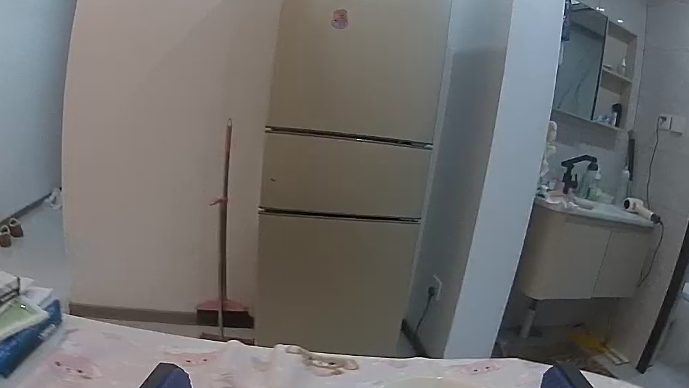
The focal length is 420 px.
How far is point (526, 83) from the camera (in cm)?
137.0
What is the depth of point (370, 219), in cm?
133.2
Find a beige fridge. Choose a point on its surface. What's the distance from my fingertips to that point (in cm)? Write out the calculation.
Where the fingertips would meet: pixel (366, 352), depth ≈ 13.1 cm
Beige fridge: pixel (361, 42), depth ≈ 114.4 cm
Forward = object depth − fingertip depth = 114.4 − 13.1 = 101.3 cm
Right of the fingertips ≈ -1.5 cm
Down from the fingertips ≈ -62.5 cm
Straight-line distance = √(forward² + right² + down²) = √(101.3² + (-1.5)² + (-62.5)²) = 119.0 cm
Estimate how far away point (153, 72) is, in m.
1.433
